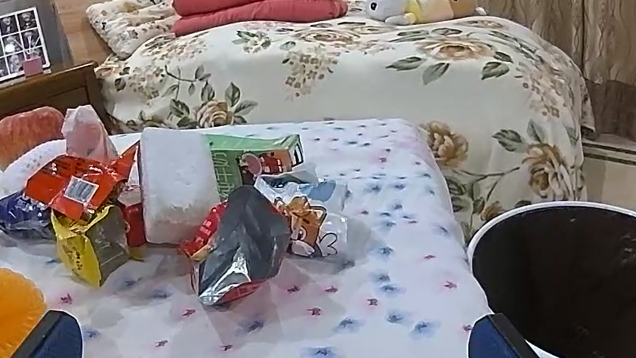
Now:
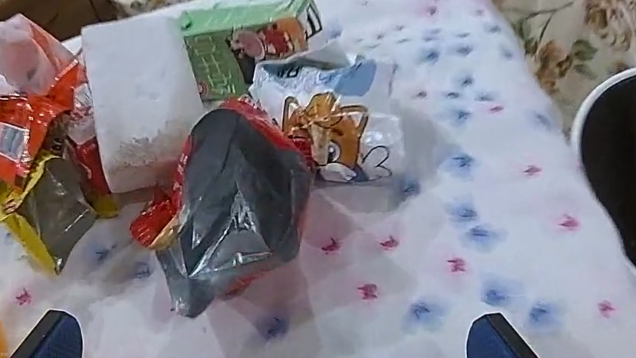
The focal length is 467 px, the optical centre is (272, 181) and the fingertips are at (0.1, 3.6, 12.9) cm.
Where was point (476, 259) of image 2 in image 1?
[384, 300]
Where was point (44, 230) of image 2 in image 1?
[97, 255]
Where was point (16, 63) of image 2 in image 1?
[83, 140]
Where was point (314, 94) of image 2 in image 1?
[294, 196]
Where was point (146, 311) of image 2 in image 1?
[164, 315]
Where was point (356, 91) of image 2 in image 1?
[321, 198]
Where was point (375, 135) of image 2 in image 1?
[329, 226]
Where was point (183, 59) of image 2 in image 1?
[209, 164]
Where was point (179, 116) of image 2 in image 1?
[203, 199]
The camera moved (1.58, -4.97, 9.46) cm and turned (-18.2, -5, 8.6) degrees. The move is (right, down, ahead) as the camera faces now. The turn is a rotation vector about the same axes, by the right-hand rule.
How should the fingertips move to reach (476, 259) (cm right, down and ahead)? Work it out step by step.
Match in image 1: (384, 300)
Lens distortion: significant, but it mostly cancels in the depth
With the camera's turn undone = (384, 300) rotated by (18.2, 5, -8.6) degrees = (431, 130)
Disparity in y = 130 - 259 = -129 px
Pixels from centre = 130 - 181 = -51 px
Depth = (focal length × move down - pixels from centre × move ahead) / disparity = (467 × (-4.97) - (-51) × 9.46) / (-129) = (-2320.99 - (-482.46)) / (-129) = -1838.53 / (-129) = 14.3 cm
Right of the camera ≈ 6.8 cm
Down from the camera ≈ 2.6 cm
Offset = (right, down, depth) - fingertips = (6.8, 2.6, 14.3) - (0.1, 3.6, 12.9) = (6.7, -1.0, 1.4) cm
Between the fingers? no
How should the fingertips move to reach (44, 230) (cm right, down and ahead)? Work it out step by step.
Match in image 1: (97, 255)
Lens distortion: significant, but it mostly cancels in the depth
With the camera's turn undone = (97, 255) rotated by (18.2, 5, -8.6) degrees = (145, 128)
Disparity in y = 128 - 230 = -102 px
Pixels from centre = 128 - 181 = -53 px
Depth = (focal length × move down - pixels from centre × move ahead) / disparity = (467 × (-4.97) - (-53) × 9.46) / (-102) = (-2320.99 - (-501.38)) / (-102) = -1819.61 / (-102) = 17.8 cm
Right of the camera ≈ -9.6 cm
Down from the camera ≈ 2.1 cm
Offset = (right, down, depth) - fingertips = (-9.6, 2.1, 17.8) - (0.1, 3.6, 12.9) = (-9.7, -1.5, 4.9) cm
Between the fingers? no
